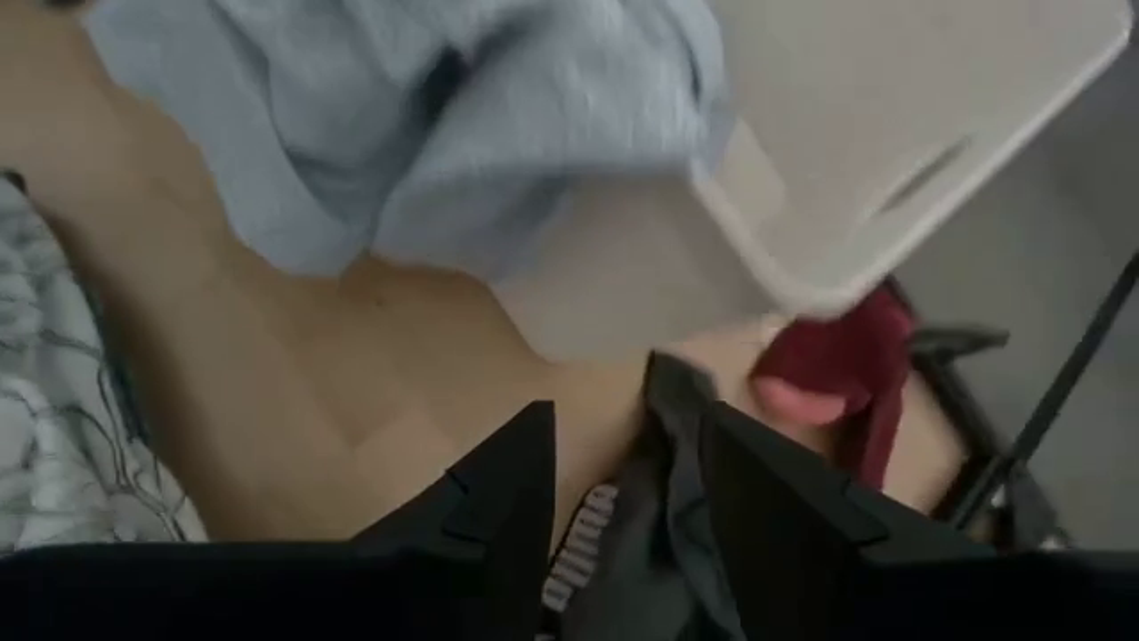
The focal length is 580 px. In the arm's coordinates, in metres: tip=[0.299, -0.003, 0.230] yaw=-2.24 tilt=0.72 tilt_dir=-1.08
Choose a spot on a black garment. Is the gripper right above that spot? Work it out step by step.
Black garment: at (657, 467)
Where the gripper would land: (453, 469)
Offset right in the image ≈ 0.128 m
Offset up in the image ≈ 0.003 m
Image right, in the arm's axes = (cos(yaw), sin(yaw)) = (cos(-2.24), sin(-2.24)) = (-0.620, -0.784)
Image up, in the arm's axes = (-sin(yaw), cos(yaw)) = (0.784, -0.620)
Move = offset right × image right + offset up × image up = 0.128 × (-0.620, -0.784) + 0.003 × (0.784, -0.620) = (-0.077, -0.102) m
Target = tip + move = (0.299, -0.003) + (-0.077, -0.102) = (0.222, -0.105) m
Distance to move = √((-0.077)² + (-0.102)²) = 0.128 m
Lined up (within 0.02 m)? 0.128 ≥ 0.02, so no
